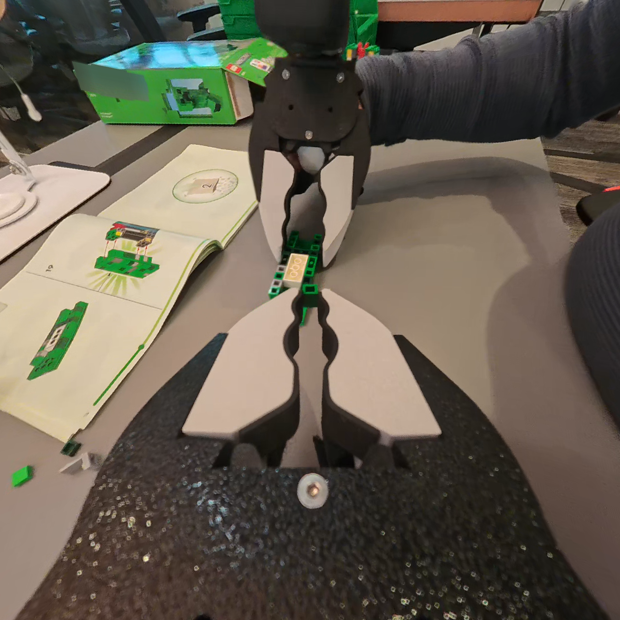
### The green set box @ [168, 90] nearer to the lens than the open instruction booklet @ [134, 268]?
no

### Which is at a greater distance from the camera, the surface at [442, 141] or the assembly @ [295, 272]?
the surface at [442, 141]

### Taking 20 inches as the threshold, is the surface at [46, 258] beyond it from the camera?
no

### Work out whether the surface at [516, 114] or the surface at [395, 165] is the more distant one.
the surface at [395, 165]

